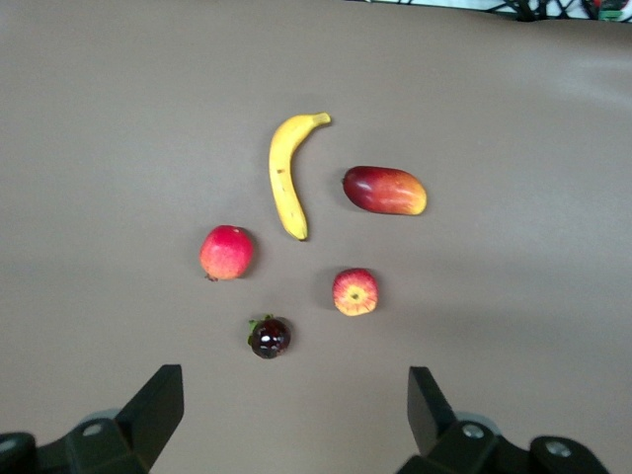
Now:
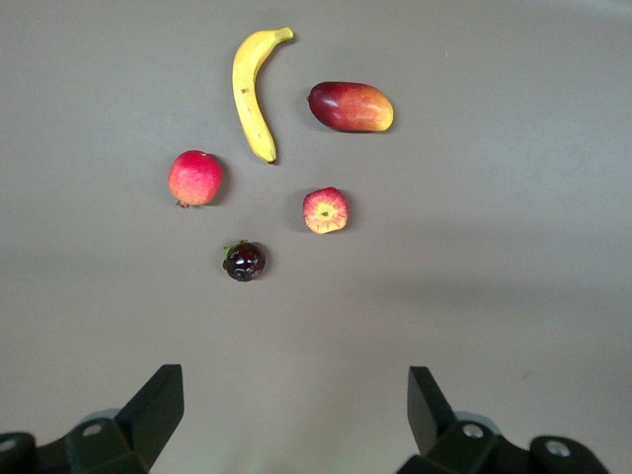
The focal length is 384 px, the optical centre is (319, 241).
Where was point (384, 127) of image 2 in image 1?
[417, 212]
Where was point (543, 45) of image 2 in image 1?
[576, 138]
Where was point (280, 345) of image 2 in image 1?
[301, 425]
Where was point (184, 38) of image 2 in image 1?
[225, 118]
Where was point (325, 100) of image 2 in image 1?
[359, 183]
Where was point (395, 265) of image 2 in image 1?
[424, 348]
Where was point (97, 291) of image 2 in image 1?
[117, 359]
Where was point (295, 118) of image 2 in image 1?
[328, 198]
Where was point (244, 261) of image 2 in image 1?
[270, 338]
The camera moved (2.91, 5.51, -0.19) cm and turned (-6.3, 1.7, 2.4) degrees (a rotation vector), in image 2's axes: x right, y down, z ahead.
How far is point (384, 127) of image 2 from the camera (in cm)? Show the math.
Same point in image 1: (417, 212)
Lens distortion: small
With the camera's turn undone = (417, 212) rotated by (6.3, -1.7, -2.4) degrees = (404, 165)
Parallax in y = 165 - 127 = 38 px
Pixels from centre = 165 - 241 = -76 px
Depth = (focal length × move down - pixels from centre × move ahead) / parallax = (384 × 5.51 - (-76) × (-0.19)) / 38 = (2115.84 - 14.44) / 38 = 2101.4 / 38 = 55.3 cm
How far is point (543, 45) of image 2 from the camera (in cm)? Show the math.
Same point in image 1: (576, 138)
Lens distortion: small
With the camera's turn undone = (576, 138) rotated by (6.3, -1.7, -2.4) degrees = (564, 83)
Parallax in y = 83 - 45 = 38 px
Pixels from centre = 83 - 241 = -158 px
Depth = (focal length × move down - pixels from centre × move ahead) / parallax = (384 × 5.51 - (-158) × (-0.19)) / 38 = (2115.84 - 30.02) / 38 = 2085.82 / 38 = 54.9 cm
